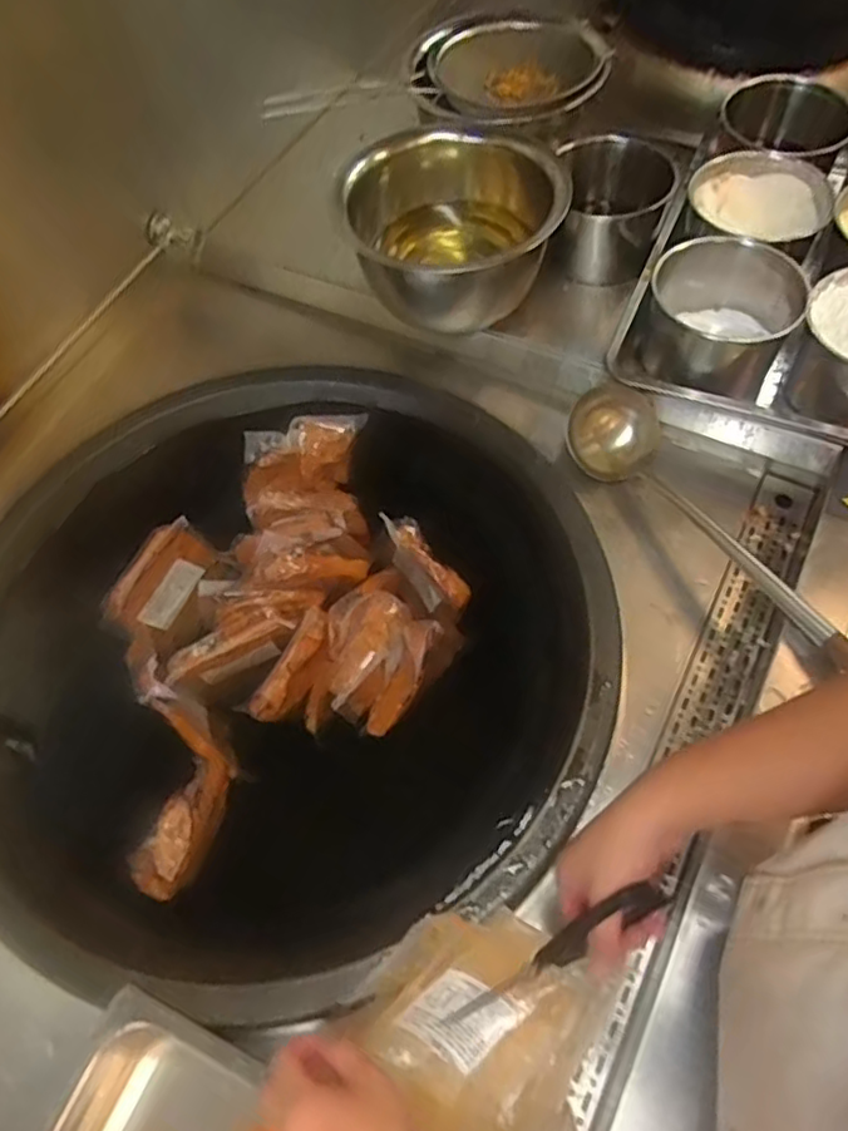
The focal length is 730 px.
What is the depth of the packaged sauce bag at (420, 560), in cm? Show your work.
Opposite edges: (379, 514), (462, 611)
Physical size ~ 15.8 cm
Size in the image = sqrt((462 - 379)**2 + (611 - 514)**2) = 128 px
Depth = focal length * physical size / size in the image = 730 * 15.8 / 128 = 90.1 cm
